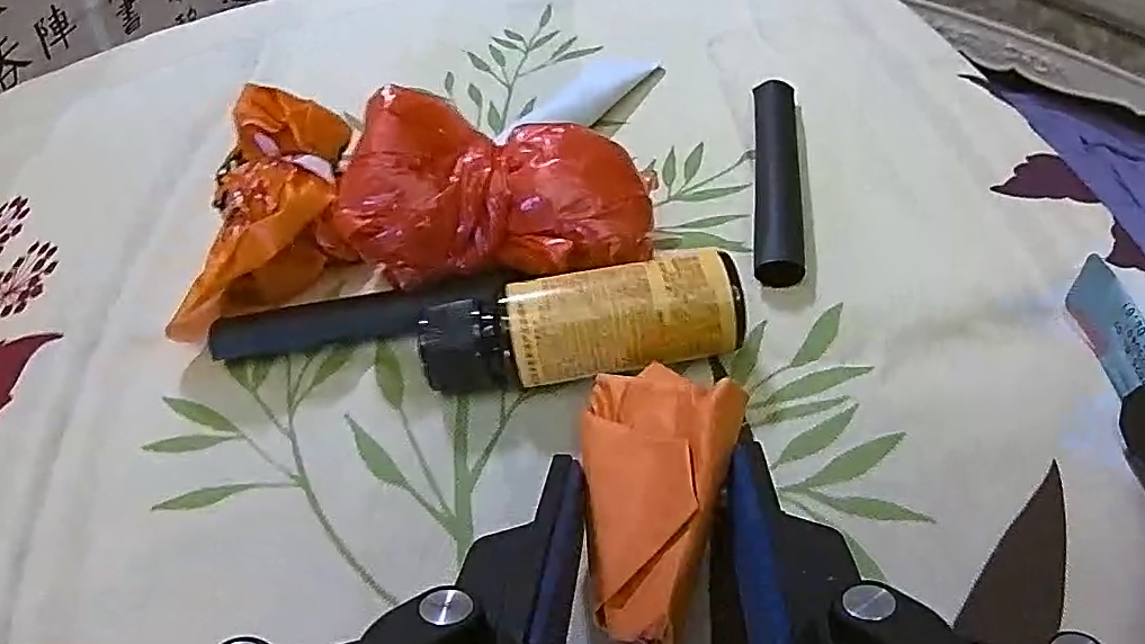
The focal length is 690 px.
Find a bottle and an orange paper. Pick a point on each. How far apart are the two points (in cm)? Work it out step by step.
Bottle: at (679, 306), depth ≈ 14.8 cm
Orange paper: at (660, 434), depth ≈ 12.2 cm
Difference across the image ≈ 2.3 cm
Depth difference = 14.8 − 12.2 = 2.6 cm
Straight-line distance = √(difference across the image² + depth difference²) = √(2.3² + 2.6²) = 3.5 cm
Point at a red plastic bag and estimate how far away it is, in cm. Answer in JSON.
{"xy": [429, 200], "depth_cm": 15.4}
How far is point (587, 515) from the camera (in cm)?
11.3
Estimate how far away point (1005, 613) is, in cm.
11.7
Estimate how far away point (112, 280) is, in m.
0.180
